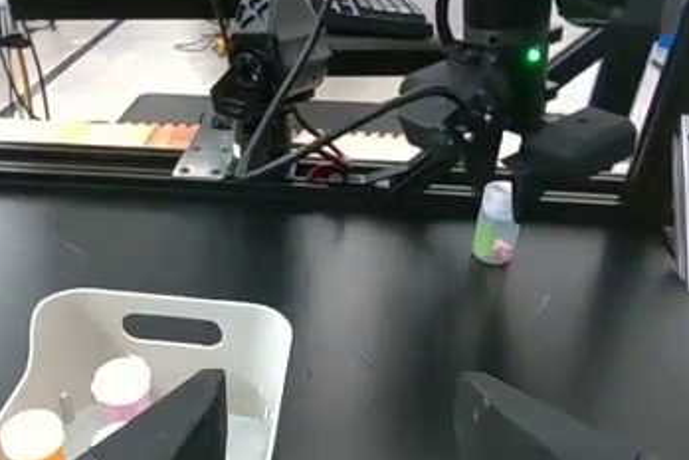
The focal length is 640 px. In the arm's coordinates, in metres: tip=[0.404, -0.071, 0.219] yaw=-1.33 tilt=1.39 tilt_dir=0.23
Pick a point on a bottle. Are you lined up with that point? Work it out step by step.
Bottle: at (495, 230)
Where the gripper would land, going straight down: below the image
Error right in the image ≈ 0.166 m
Error up in the image ≈ 0.382 m
Image right, in the arm's axes = (cos(yaw), sin(yaw)) = (cos(-1.33), sin(-1.33)) = (0.238, -0.971)
Image up, in the arm's axes = (-sin(yaw), cos(yaw)) = (0.971, 0.238)
Move = error right * image right + error up * image up = 0.166 * (0.238, -0.971) + 0.382 * (0.971, 0.238) = (0.410, -0.070) m
New position = tip + move = (0.404, -0.071) + (0.410, -0.070) = (0.814, -0.141) m
Length of the move = sqrt(0.410^2 + (-0.070)^2) = 0.416 m
Lined up (within 0.02 m)? 0.416 >= 0.02, so no
